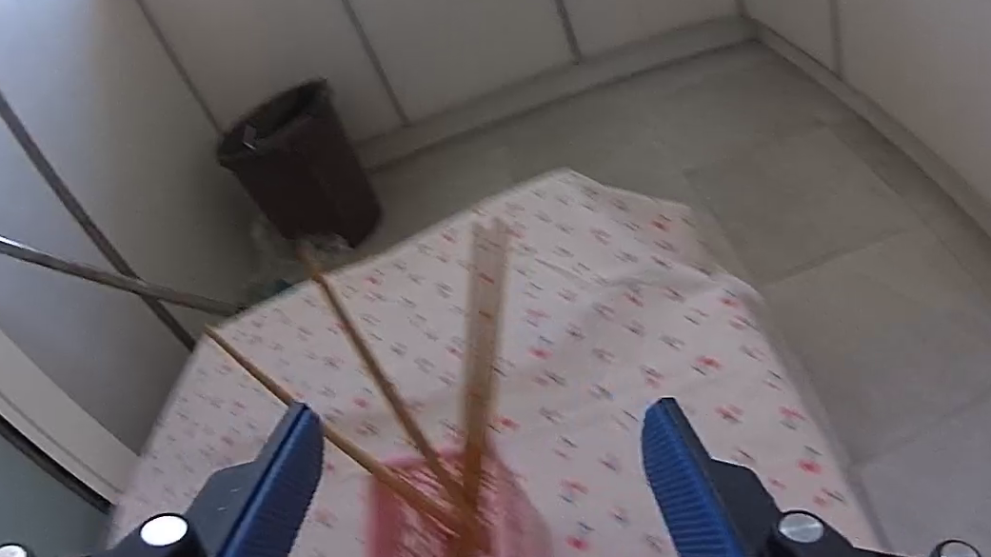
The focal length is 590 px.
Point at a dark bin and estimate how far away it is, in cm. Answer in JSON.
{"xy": [290, 154], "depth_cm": 97.5}
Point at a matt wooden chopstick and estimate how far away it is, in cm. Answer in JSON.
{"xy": [386, 477], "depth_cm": 29.4}
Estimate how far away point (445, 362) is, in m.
0.474
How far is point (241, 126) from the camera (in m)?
1.105
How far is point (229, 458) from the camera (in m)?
0.484
